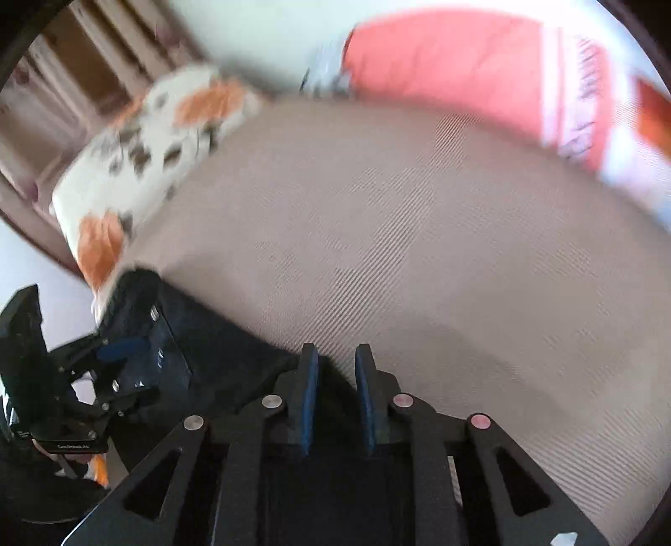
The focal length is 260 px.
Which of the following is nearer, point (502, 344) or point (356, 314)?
point (502, 344)

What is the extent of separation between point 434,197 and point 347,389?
0.175 meters

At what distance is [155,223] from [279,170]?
0.931 ft

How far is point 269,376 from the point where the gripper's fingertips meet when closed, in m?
0.065

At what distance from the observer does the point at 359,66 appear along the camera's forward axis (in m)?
0.280

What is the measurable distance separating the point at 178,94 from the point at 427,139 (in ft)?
2.078

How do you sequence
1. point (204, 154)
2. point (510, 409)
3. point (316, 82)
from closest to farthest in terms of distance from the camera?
point (510, 409), point (316, 82), point (204, 154)

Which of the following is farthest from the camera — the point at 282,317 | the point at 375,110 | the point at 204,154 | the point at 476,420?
the point at 204,154

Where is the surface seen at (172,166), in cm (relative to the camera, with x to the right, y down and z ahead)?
(-34.2, -25.0, 42.7)

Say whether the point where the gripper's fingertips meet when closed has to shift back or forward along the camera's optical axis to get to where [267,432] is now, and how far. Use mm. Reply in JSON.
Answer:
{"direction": "back", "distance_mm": 64}

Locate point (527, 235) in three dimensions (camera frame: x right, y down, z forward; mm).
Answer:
(156, -40, 164)

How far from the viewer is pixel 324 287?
8.10 inches

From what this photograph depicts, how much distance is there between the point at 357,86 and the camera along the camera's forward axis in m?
0.318

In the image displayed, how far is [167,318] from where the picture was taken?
0.223m

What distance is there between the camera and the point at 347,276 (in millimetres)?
203

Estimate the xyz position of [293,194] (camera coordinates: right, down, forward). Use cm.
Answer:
(-4.5, -10.1, 27.5)

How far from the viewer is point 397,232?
207 millimetres

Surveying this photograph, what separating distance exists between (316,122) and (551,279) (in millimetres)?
373

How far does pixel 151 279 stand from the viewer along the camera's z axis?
0.252m

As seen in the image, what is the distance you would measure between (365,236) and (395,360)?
106 millimetres

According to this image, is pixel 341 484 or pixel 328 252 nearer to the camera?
pixel 341 484

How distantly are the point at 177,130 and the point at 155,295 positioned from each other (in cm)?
43.4

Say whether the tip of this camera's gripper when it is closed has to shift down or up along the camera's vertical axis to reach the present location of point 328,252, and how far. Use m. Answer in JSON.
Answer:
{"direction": "up", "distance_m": 0.064}

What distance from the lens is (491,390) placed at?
0.130m

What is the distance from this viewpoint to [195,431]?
0.195 feet

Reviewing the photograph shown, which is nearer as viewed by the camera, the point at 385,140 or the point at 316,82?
the point at 385,140

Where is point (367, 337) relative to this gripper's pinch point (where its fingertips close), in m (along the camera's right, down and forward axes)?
(0.022, 0.000, 0.046)
